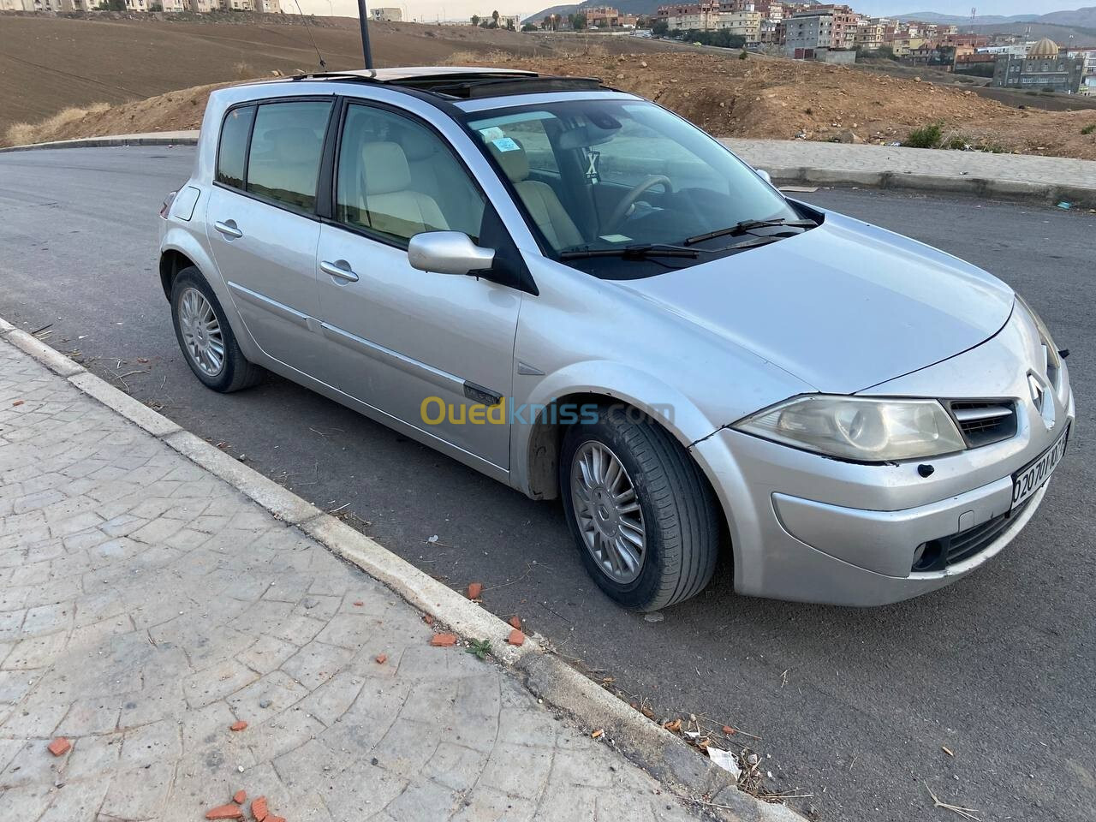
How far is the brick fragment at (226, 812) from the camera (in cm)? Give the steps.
Opposite edges: (205, 813), (243, 812)
Real size ~ 10.0 cm
Size in the image = sqrt((243 - 205)**2 + (813 - 812)**2) = 38 px
Focal length ~ 830 px
Depth = focal length * real size / size in the image = 830 * 10.0 / 38 = 218.4 cm
